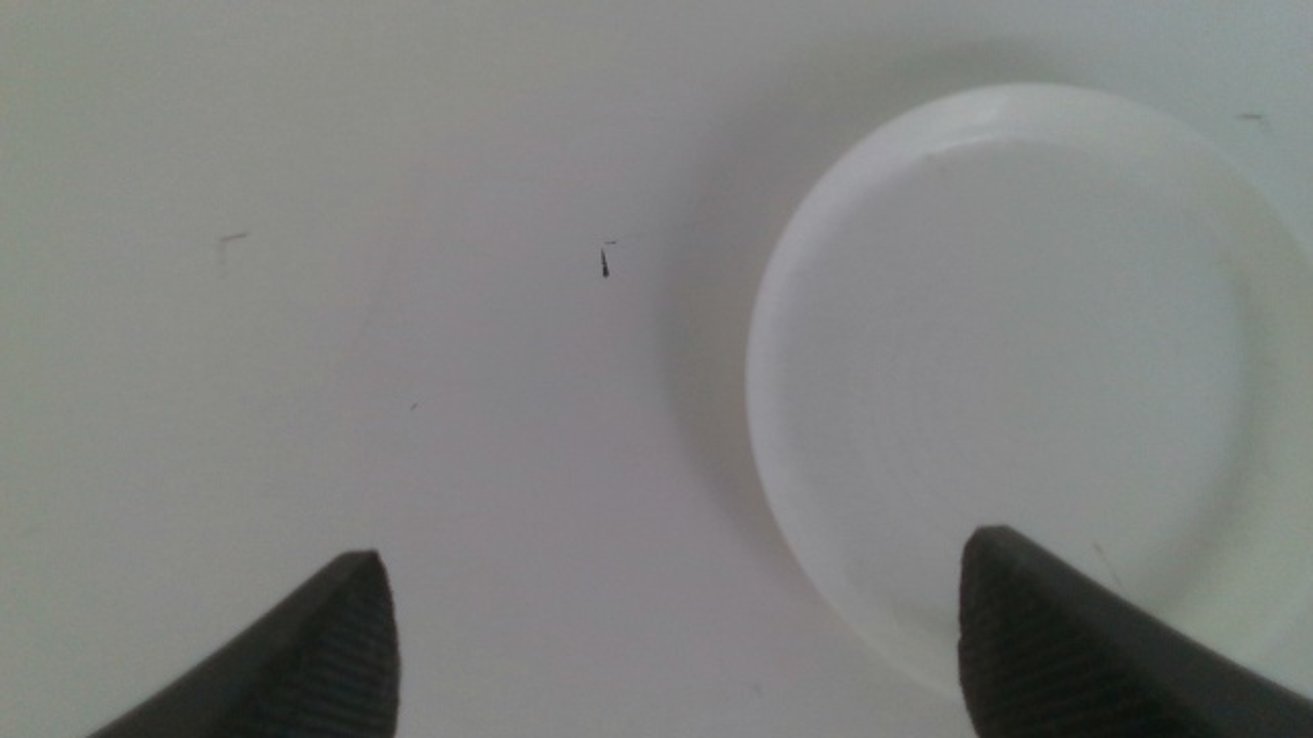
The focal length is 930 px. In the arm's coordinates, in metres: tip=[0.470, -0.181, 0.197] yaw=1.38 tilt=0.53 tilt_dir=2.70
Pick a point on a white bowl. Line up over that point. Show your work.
White bowl: at (1026, 390)
Where the gripper would land: (602, 552)
Error right in the picture ≈ 0.137 m
Error up in the picture ≈ 0.046 m
Picture right, in the arm's axes = (cos(yaw), sin(yaw)) = (cos(1.38), sin(1.38)) = (0.190, 0.982)
Picture up, in the arm's axes = (-sin(yaw), cos(yaw)) = (-0.982, 0.190)
Move = error right × picture right + error up × picture up = 0.137 × (0.190, 0.982) + 0.046 × (-0.982, 0.190) = (-0.019, 0.143) m
Target = tip + move = (0.470, -0.181) + (-0.019, 0.143) = (0.451, -0.038) m
Length of the move = √((-0.019)² + 0.143²) = 0.144 m
Lined up to begin with (within 0.02 m)? 0.144 ≥ 0.02, so no
